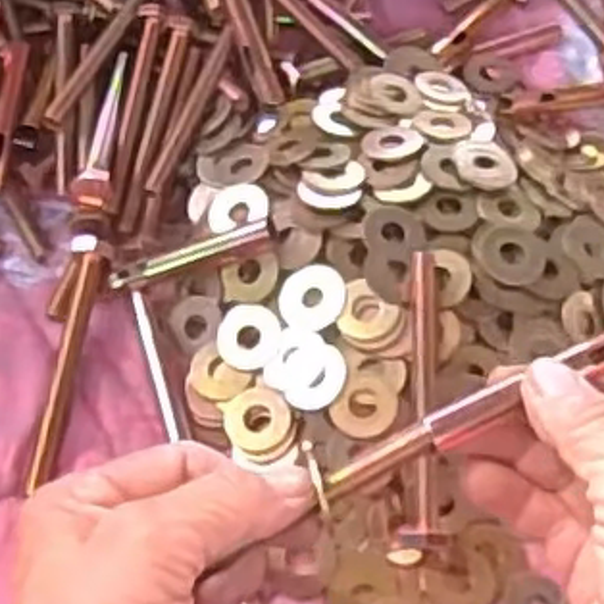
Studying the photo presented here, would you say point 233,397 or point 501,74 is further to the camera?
point 501,74

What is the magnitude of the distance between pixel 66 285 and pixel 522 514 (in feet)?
0.671

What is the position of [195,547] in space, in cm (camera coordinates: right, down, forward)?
(-2.7, 6.2, 28.9)

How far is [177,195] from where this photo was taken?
1.594ft

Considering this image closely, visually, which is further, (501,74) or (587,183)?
(501,74)

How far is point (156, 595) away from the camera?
0.281 meters

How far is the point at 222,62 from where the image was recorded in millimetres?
496

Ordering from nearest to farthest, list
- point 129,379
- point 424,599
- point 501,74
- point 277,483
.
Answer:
1. point 277,483
2. point 424,599
3. point 129,379
4. point 501,74

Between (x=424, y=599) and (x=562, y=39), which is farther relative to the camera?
(x=562, y=39)

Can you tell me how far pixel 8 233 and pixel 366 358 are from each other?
166mm

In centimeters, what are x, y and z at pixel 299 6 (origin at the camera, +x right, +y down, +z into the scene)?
(-0.1, -13.6, 50.6)

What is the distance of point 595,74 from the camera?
1.822ft

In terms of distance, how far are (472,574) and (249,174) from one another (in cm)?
17.6

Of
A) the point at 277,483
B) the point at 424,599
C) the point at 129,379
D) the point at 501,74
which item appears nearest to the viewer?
the point at 277,483

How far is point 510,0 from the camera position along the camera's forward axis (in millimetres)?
575

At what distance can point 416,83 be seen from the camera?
0.507 meters

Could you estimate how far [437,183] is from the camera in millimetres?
448

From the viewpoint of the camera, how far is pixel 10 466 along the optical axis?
1.340 feet

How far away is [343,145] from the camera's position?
1.520ft

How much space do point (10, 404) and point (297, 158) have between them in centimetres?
15.1

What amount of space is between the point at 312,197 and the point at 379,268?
0.044 meters

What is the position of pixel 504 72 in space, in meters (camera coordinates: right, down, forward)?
(0.098, -0.111, 0.539)

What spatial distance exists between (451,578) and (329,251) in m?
0.126
